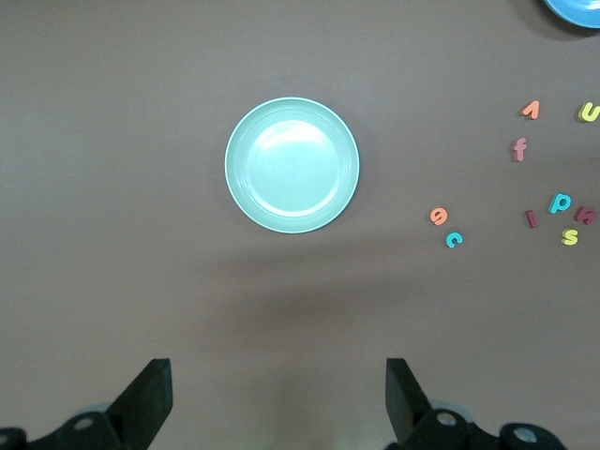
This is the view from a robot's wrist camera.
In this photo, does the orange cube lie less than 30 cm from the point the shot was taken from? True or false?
orange cube not visible
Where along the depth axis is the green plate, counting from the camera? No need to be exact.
about 55 cm
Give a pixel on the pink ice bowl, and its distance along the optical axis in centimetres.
can't see any pink ice bowl
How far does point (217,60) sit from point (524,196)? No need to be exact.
about 51 cm
